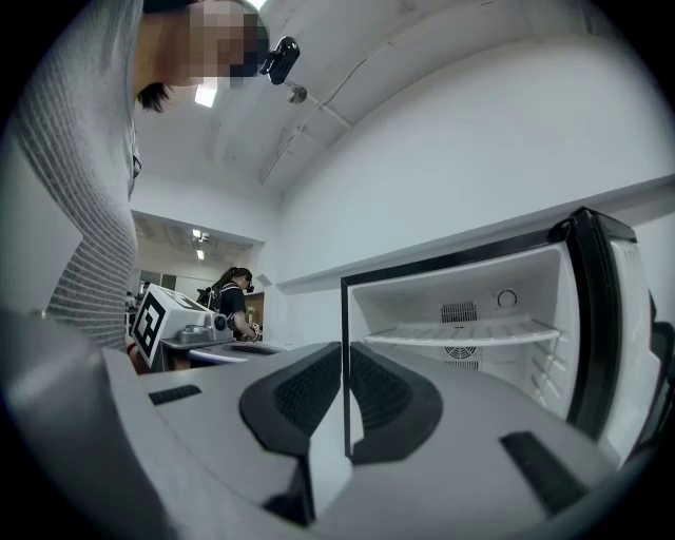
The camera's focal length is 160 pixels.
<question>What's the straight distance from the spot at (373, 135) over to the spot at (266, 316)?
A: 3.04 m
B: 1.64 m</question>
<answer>A</answer>
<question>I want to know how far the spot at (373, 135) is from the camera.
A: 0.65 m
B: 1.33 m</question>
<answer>B</answer>
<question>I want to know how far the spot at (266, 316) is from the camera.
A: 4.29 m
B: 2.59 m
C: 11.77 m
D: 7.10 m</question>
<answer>B</answer>
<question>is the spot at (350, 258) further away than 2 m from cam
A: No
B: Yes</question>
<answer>A</answer>
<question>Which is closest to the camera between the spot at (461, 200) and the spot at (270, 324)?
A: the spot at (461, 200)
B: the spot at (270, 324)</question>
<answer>A</answer>
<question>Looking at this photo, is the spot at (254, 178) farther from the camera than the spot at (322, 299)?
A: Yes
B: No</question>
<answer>A</answer>
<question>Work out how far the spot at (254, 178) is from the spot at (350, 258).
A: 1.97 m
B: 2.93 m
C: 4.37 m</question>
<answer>B</answer>
